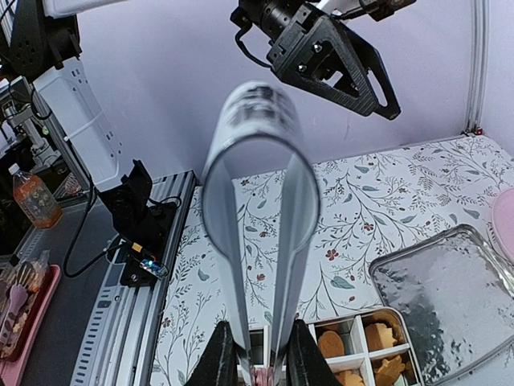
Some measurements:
TCP approach distance the lid at (x=450, y=287) (inches)	5.1
fingertip-to-lid at (x=450, y=287) lateral offset (inches; positive means right)	+9.6
